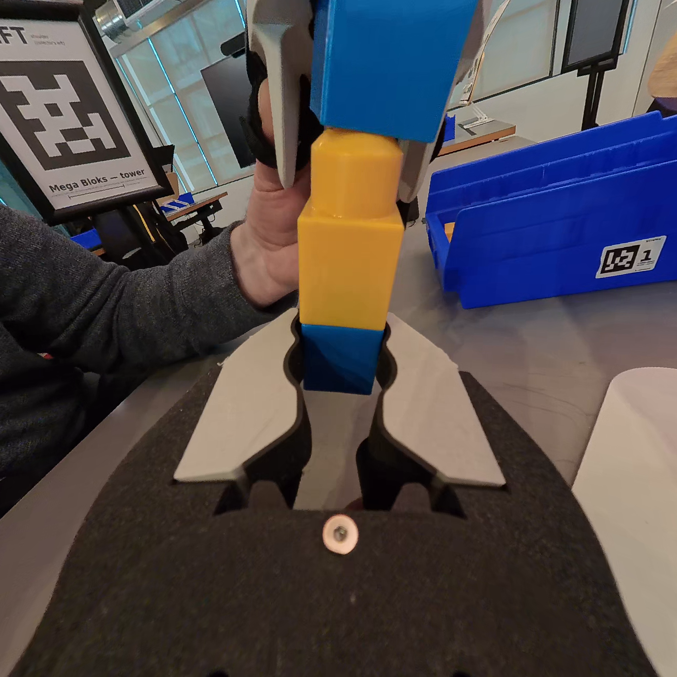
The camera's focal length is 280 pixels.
**Question:** Tell me the distance from the viewpoint to the blue bin near x=556, y=234. Report lengths in inches.
**Answer:** 9.2

**Question:** Tell me the distance from the viewpoint to the yellow block near x=348, y=263. Report lengths in inches.
**Answer:** 3.6

**Question:** Tell me the distance from the viewpoint to the framed marker sign near x=62, y=110. Report lengths in inches.
**Answer:** 20.6

**Question:** Tell me the distance from the viewpoint to the top blue block near x=384, y=66. Report lengths in inches.
**Answer:** 2.5

**Question:** Tell me the distance from the viewpoint to the dark blue block near x=339, y=360. Report lengths in inches.
**Answer:** 4.7

